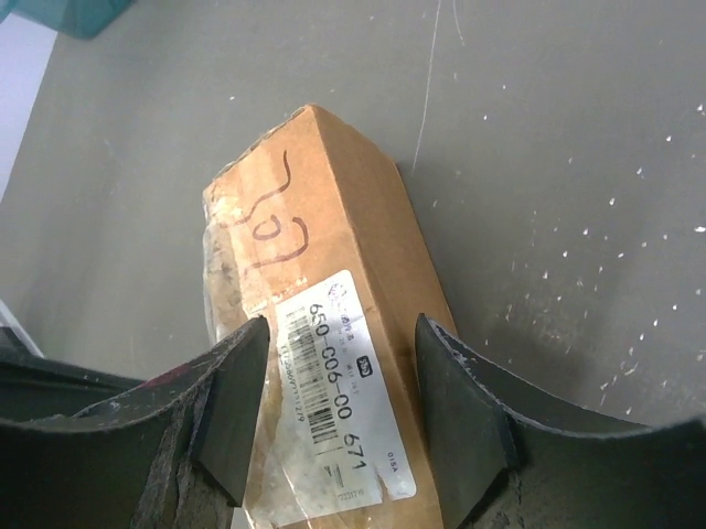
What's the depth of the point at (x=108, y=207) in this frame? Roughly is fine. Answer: Roughly 0.41 m.
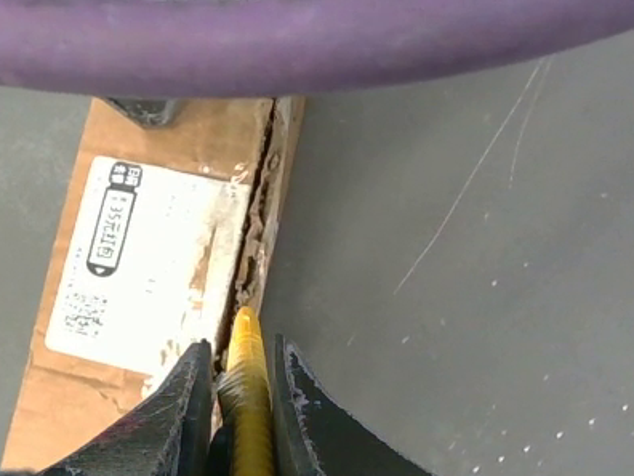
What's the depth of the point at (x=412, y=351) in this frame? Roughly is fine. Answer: Roughly 0.29 m.
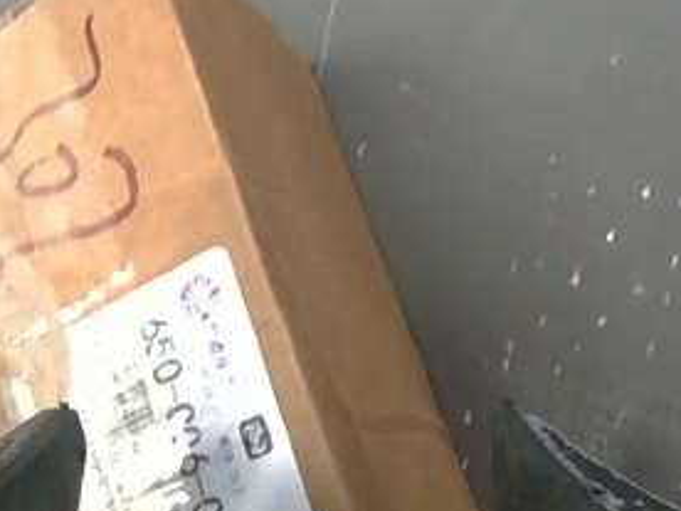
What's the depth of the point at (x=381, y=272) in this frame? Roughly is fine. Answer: Roughly 0.23 m.
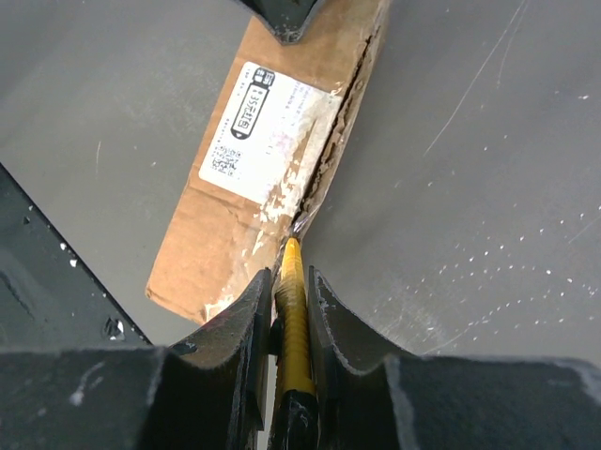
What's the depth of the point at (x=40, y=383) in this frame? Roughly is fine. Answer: Roughly 0.03 m.
